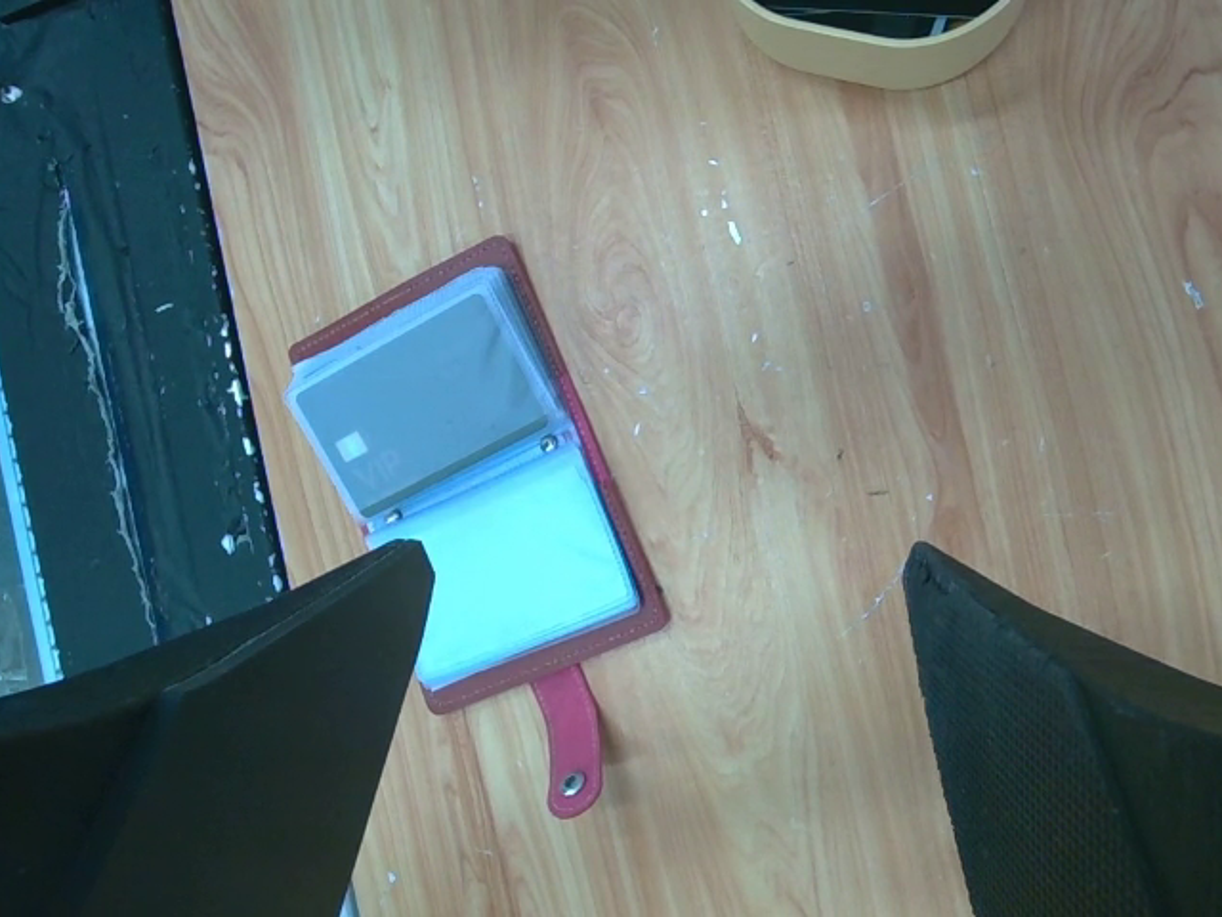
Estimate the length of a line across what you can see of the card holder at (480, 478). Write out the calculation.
Real span ≈ 19.3 cm
Opposite edges: (386, 293), (601, 754)
Span in pixels = √((601 - 386)² + (754 - 293)²) = 509 px
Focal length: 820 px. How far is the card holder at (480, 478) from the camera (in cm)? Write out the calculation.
Depth = focal length · real span / span in pixels = 820 · 19.3 / 509 = 31.1 cm
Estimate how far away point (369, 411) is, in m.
0.307
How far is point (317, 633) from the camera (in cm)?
10.8
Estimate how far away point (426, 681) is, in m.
0.317
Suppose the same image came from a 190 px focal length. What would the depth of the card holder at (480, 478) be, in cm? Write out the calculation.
Depth = focal length · real span / span in pixels = 190 · 19.3 / 509 = 7.2 cm
